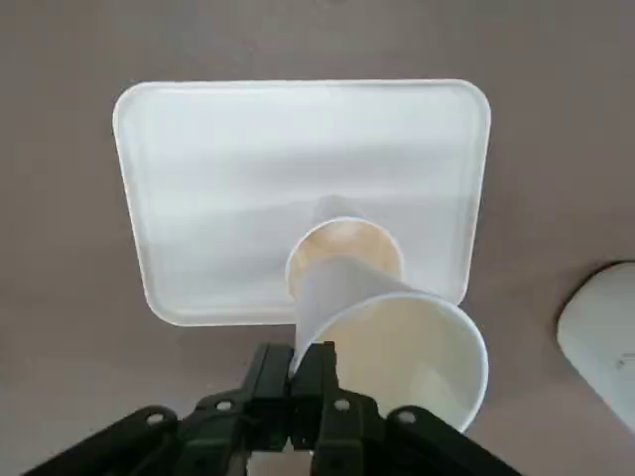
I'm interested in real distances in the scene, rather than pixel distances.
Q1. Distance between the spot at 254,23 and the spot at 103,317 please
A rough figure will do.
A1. 304 millimetres.

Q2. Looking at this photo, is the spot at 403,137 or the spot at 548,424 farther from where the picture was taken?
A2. The spot at 548,424.

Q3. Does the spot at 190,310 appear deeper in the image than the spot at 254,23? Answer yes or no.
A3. Yes.

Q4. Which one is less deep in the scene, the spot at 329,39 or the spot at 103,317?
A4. The spot at 329,39.

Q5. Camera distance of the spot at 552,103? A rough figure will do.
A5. 318 millimetres.

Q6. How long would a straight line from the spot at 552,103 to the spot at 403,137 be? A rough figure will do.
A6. 127 millimetres.

